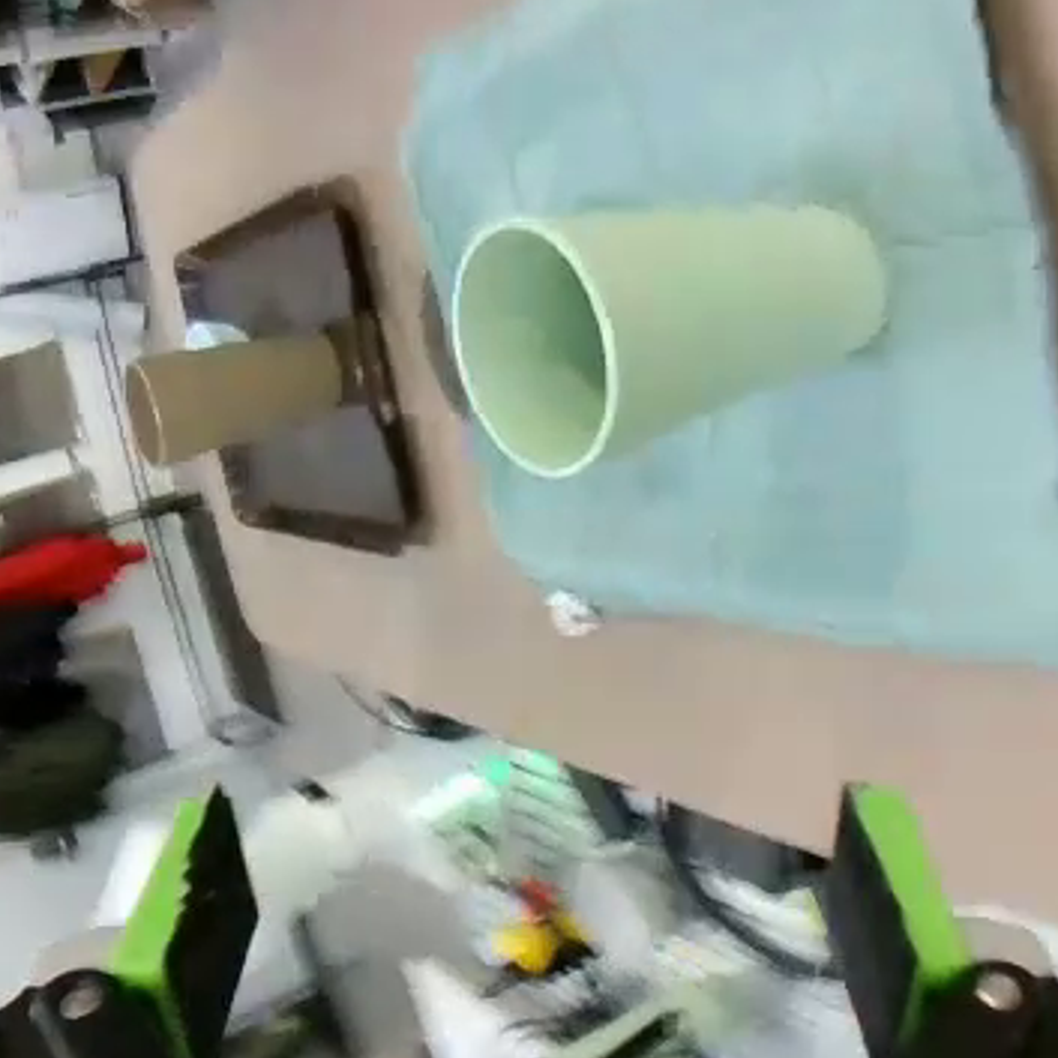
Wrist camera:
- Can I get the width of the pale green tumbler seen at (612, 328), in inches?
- ~2.8 in
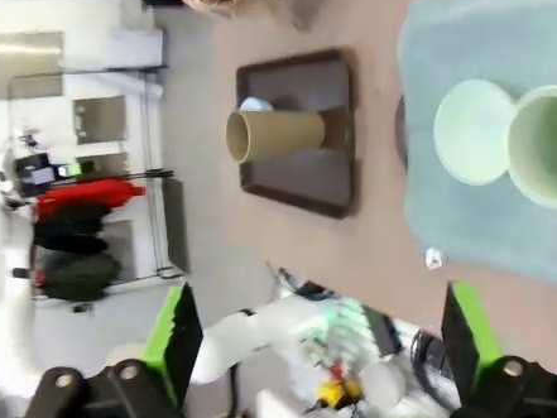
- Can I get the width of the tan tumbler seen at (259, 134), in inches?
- ~2.7 in
